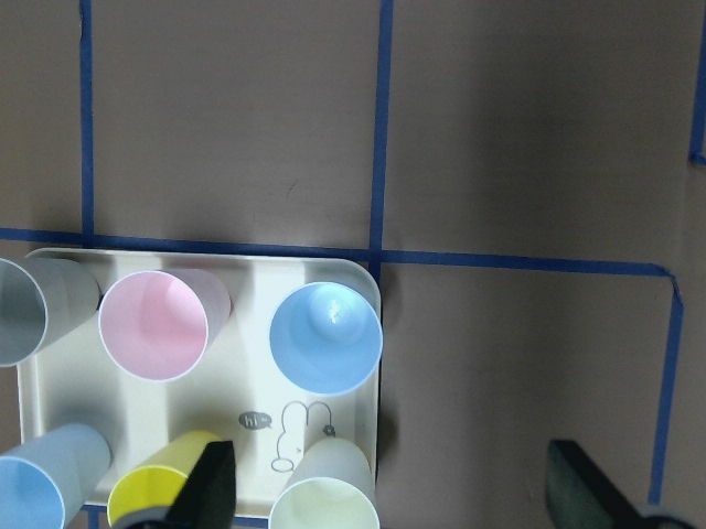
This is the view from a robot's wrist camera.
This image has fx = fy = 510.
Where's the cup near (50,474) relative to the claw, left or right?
That's left.
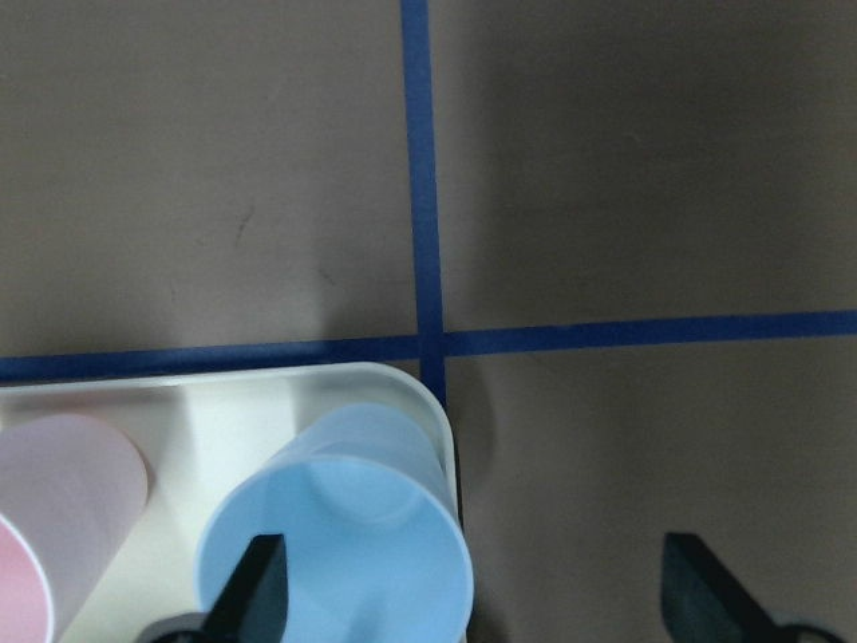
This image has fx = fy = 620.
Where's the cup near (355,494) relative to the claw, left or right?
That's left.
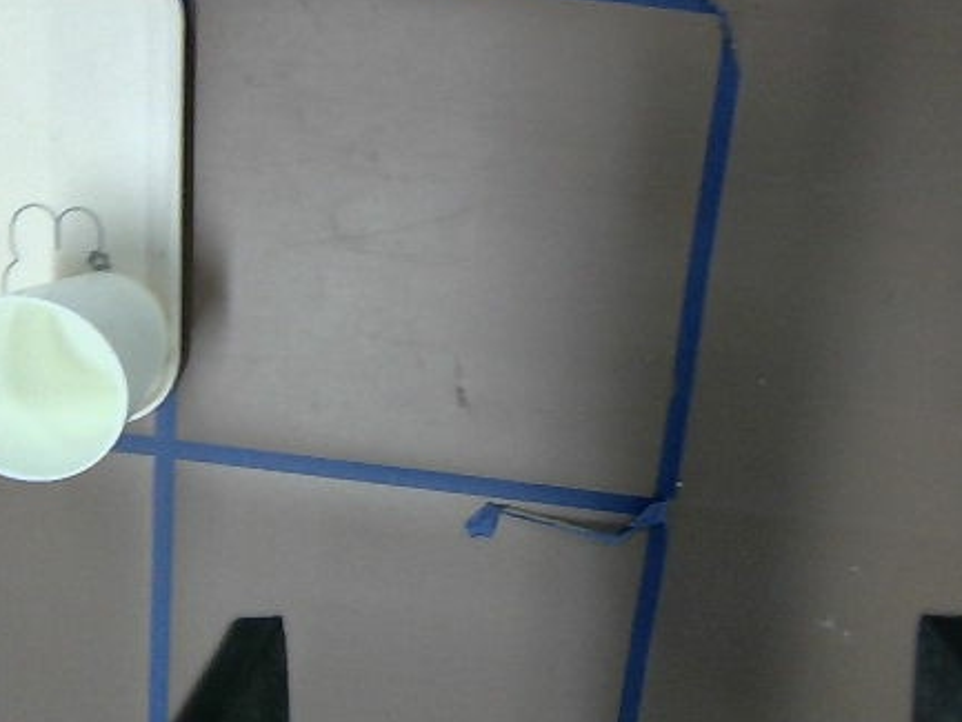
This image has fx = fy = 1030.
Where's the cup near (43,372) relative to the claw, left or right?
That's left.
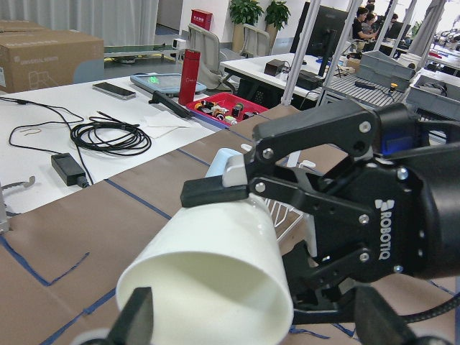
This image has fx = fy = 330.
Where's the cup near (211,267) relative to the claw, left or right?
That's left.
